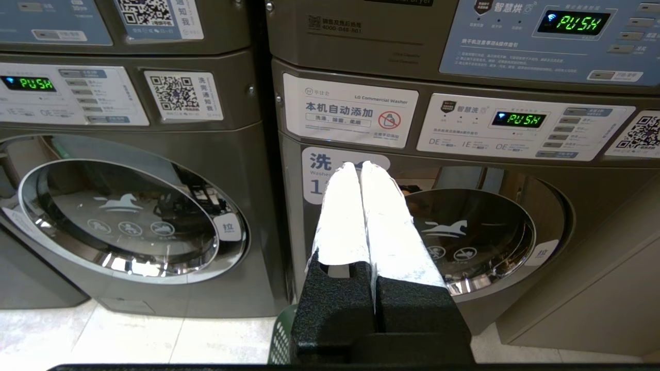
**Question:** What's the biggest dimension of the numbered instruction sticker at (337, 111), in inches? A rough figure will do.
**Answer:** Approximately 7 inches

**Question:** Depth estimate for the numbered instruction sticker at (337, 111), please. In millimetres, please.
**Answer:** Approximately 499 millimetres

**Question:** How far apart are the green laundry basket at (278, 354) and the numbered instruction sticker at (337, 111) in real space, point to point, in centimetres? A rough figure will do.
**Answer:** Approximately 70 centimetres

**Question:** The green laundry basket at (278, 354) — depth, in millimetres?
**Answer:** Approximately 897 millimetres

